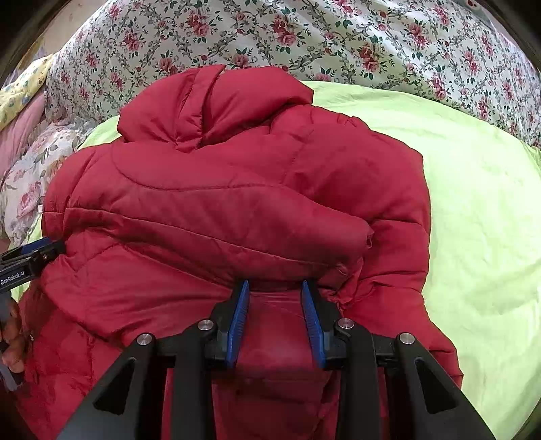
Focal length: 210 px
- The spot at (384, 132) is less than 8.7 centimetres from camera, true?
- no
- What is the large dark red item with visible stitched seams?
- It appears to be a folded or bunched-up garment, such as a jacket.
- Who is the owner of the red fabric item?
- The photo cannot tell.
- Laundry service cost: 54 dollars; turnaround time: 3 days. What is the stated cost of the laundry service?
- The stated cost of the laundry service is 54 dollars.
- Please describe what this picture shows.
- The picture shows a bunched-up dark red garment lying on a pale green surface, with floral-patterned fabric behind it and dark gripper fingers in the foreground.
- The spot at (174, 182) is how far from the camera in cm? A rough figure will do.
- about 10 centimetres
